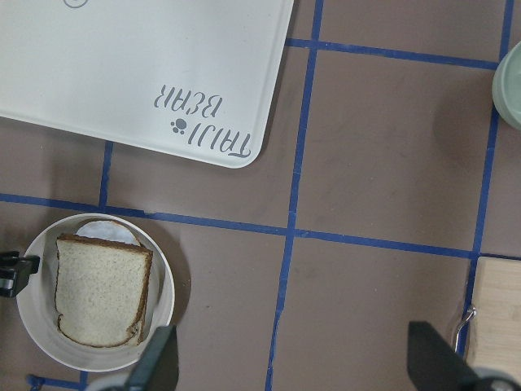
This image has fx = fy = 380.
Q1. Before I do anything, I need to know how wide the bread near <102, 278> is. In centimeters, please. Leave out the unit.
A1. 10.9

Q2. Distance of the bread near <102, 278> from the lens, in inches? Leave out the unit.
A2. 17.7

